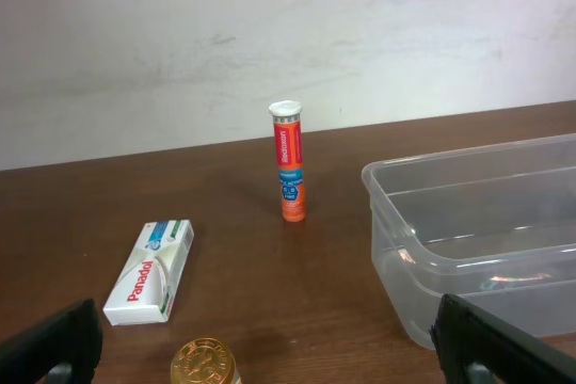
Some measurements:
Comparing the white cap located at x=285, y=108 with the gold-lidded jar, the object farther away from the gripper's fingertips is the white cap.
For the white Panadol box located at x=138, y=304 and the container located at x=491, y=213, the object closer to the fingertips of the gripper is the white Panadol box.
